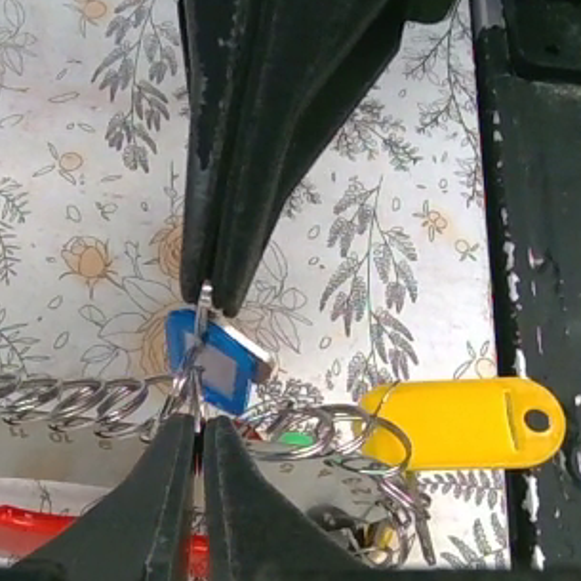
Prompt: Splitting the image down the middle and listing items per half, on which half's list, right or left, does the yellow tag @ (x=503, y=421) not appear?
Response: left

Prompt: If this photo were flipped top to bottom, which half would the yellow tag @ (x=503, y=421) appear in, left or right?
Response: right

